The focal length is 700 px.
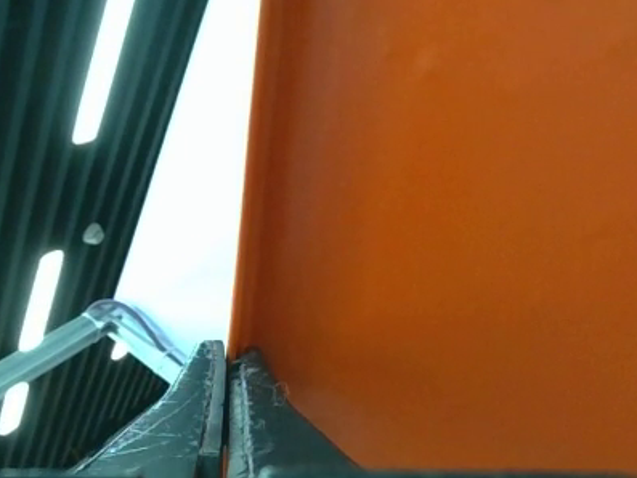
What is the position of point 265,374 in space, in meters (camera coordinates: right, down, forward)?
(-0.009, 0.024, 0.119)

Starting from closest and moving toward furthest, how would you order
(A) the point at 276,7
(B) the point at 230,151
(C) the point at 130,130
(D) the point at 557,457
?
1. (A) the point at 276,7
2. (D) the point at 557,457
3. (B) the point at 230,151
4. (C) the point at 130,130

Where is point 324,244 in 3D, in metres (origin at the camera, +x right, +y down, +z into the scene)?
(0.001, 0.001, 0.146)

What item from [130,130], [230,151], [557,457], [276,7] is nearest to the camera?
[276,7]

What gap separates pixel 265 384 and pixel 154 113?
273.7cm

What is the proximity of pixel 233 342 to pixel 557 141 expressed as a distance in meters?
0.077

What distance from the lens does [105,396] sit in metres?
3.366

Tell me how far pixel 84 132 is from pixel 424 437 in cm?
247.1

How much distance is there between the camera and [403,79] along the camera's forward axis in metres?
0.144

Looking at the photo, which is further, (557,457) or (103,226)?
(103,226)

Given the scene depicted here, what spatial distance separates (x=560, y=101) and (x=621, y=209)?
0.084 ft

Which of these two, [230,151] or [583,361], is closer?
[583,361]

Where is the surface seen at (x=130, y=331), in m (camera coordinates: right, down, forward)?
(-0.251, 0.123, 0.901)

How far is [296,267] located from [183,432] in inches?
2.38

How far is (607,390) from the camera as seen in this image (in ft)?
0.507

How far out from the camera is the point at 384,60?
143 millimetres

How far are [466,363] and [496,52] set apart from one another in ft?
0.212

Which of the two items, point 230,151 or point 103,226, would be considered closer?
point 230,151

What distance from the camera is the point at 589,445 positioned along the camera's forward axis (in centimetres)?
15.6

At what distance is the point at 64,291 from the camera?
2.837 metres

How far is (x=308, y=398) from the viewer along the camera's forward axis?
0.150m

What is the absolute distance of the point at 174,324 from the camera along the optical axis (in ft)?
2.941

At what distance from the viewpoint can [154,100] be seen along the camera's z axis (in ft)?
8.856
